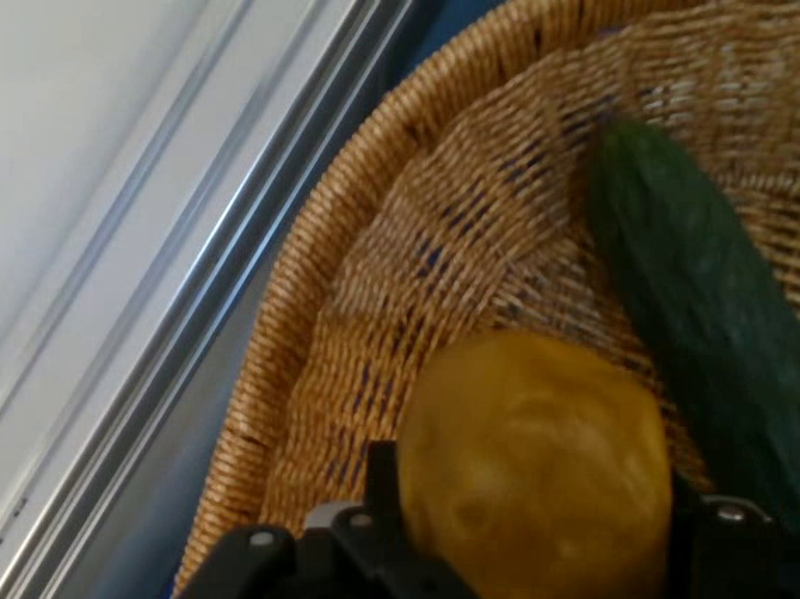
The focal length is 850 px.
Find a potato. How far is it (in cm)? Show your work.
Pixel: (534, 469)
Opposite edges: (397, 469), (670, 475)
Apparent span = √((670 - 397)² + (475 - 469)²) = 273 px
True span ≈ 4.6 cm
Distance from the camera = focal length · true span / apparent span = 850 · 4.6 / 273 = 14.3 cm
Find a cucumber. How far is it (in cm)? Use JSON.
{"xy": [702, 296], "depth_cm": 24.1}
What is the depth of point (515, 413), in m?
0.140
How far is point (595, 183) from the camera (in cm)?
27.2
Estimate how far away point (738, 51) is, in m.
0.255
